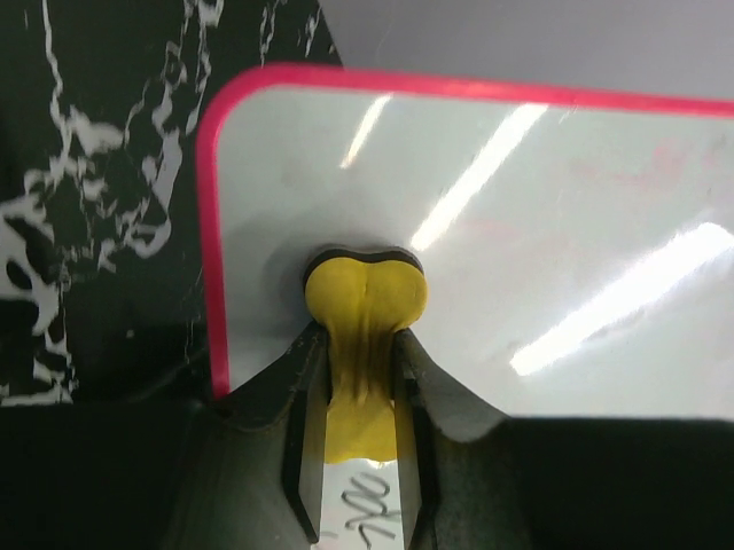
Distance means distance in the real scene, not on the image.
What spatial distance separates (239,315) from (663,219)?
0.524ft

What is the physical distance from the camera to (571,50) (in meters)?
0.30

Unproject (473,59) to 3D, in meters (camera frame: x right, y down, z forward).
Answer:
(0.075, -0.158, 0.319)

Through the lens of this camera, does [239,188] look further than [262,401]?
Yes

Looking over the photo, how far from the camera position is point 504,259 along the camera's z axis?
0.516 feet

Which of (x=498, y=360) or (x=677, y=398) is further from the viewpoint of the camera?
(x=677, y=398)

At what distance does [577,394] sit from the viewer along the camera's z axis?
186 millimetres

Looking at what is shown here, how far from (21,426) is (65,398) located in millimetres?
122

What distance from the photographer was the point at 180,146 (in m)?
0.17

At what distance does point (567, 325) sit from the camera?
173 mm

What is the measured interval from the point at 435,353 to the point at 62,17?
157mm

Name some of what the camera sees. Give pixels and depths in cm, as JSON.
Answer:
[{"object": "scrawl", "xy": [373, 521], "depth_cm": 20.5}, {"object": "yellow eraser", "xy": [365, 305], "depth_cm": 13.1}]

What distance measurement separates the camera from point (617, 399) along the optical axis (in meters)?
0.19

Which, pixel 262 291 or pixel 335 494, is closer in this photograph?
pixel 262 291

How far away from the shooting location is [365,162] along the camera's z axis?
13.6cm

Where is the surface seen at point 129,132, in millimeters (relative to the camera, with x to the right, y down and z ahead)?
(-82, -50, 152)

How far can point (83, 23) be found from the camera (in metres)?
0.13

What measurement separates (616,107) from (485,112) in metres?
0.05
